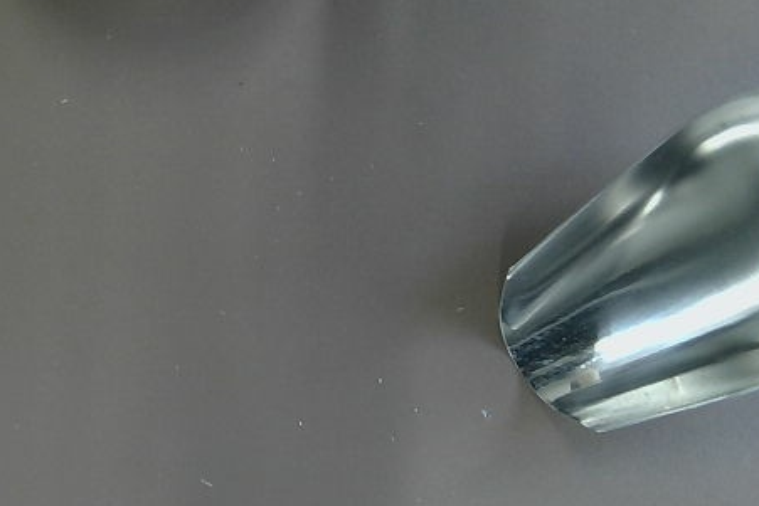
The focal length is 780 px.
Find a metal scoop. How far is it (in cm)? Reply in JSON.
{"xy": [719, 273], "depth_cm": 28.0}
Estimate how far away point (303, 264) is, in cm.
32.4
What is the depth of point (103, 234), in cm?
33.3
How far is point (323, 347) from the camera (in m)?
0.32
